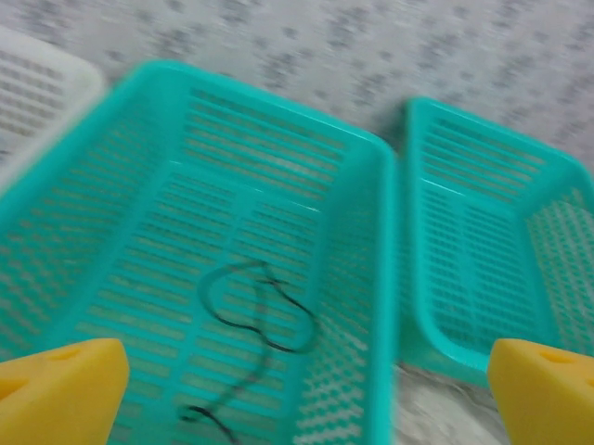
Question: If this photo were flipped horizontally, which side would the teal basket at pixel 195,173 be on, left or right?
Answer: right

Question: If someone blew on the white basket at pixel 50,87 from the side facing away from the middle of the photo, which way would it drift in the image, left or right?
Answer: right

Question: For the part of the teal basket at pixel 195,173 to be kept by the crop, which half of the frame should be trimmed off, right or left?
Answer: right

